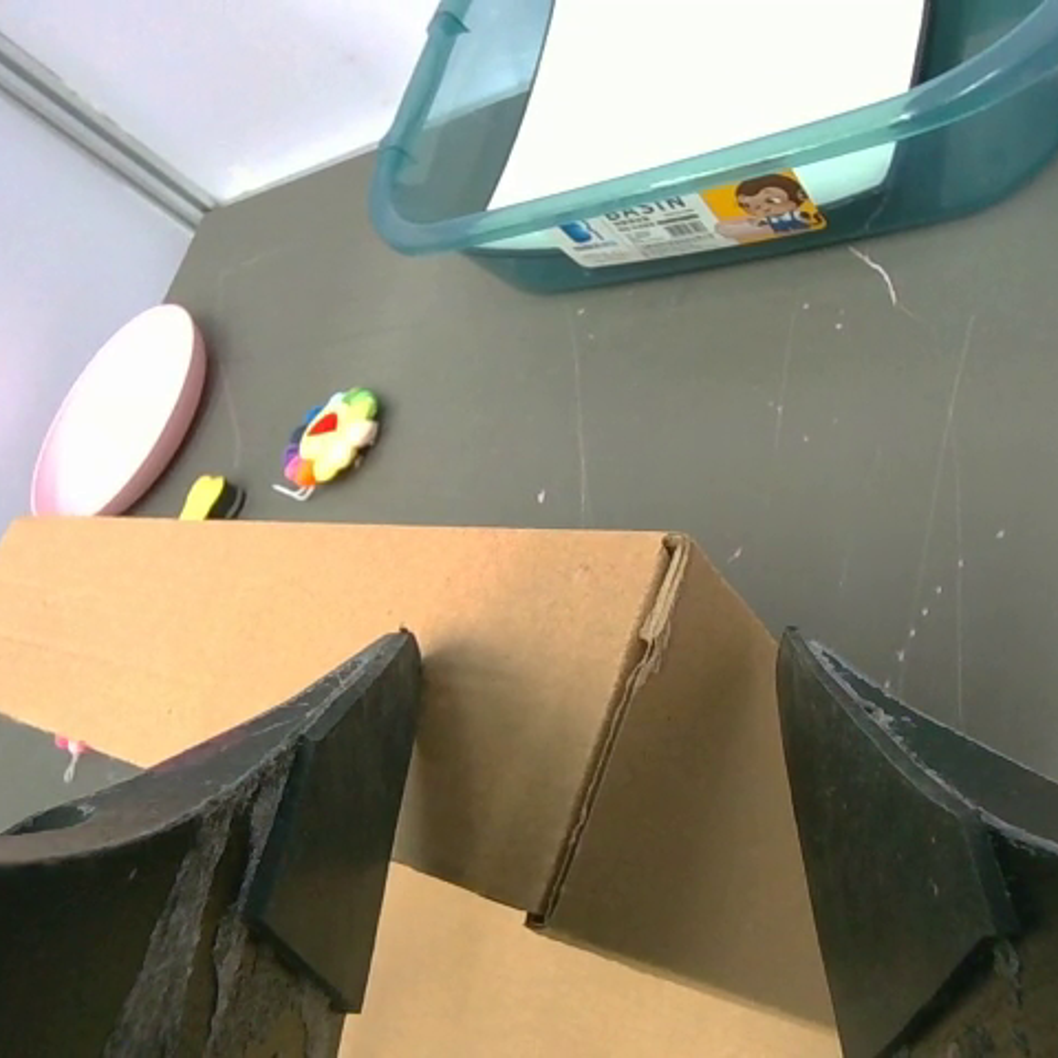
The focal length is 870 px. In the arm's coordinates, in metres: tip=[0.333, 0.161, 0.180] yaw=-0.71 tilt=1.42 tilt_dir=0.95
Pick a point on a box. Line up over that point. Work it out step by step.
Box: pixel (596, 781)
Where the gripper would land: (602, 653)
Offset right in the picture ≈ 0.007 m
Offset up in the picture ≈ -0.025 m
Picture right, in the arm's axes = (cos(yaw), sin(yaw)) = (cos(-0.71), sin(-0.71)) = (0.758, -0.652)
Picture up, in the arm's axes = (-sin(yaw), cos(yaw)) = (0.652, 0.758)
Move = offset right × picture right + offset up × picture up = 0.007 × (0.758, -0.652) + (-0.025) × (0.652, 0.758) = (-0.011, -0.024) m
New position = tip + move = (0.333, 0.161) + (-0.011, -0.024) = (0.322, 0.137) m
Length of the move = √((-0.011)² + (-0.024)²) = 0.026 m
Already lined up (within 0.02 m)? 0.026 ≥ 0.02, so no
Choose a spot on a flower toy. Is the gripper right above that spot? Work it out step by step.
Flower toy: pixel (338, 430)
Where the gripper would land: (602, 653)
Offset right in the picture ≈ -0.276 m
Offset up in the picture ≈ 0.247 m
Picture right, in the arm's axes = (cos(yaw), sin(yaw)) = (cos(-0.71), sin(-0.71)) = (0.758, -0.652)
Picture up, in the arm's axes = (-sin(yaw), cos(yaw)) = (0.652, 0.758)
Move = offset right × picture right + offset up × picture up = -0.276 × (0.758, -0.652) + 0.247 × (0.652, 0.758) = (-0.048, 0.367) m
New position = tip + move = (0.333, 0.161) + (-0.048, 0.367) = (0.285, 0.528) m
Length of the move = √((-0.048)² + 0.367²) = 0.370 m
Lined up (within 0.02 m)? 0.370 ≥ 0.02, so no
